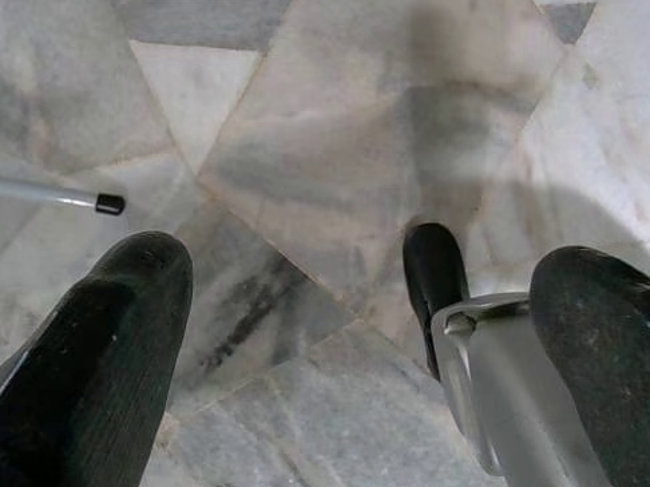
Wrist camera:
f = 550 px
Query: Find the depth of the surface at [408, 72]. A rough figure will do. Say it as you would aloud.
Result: Sixty-three centimetres
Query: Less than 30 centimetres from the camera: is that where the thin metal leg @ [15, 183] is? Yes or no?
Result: No
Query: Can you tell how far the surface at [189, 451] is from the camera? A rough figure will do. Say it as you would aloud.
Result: Seventy-one centimetres
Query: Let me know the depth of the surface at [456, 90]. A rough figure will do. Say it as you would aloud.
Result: Sixty-three centimetres
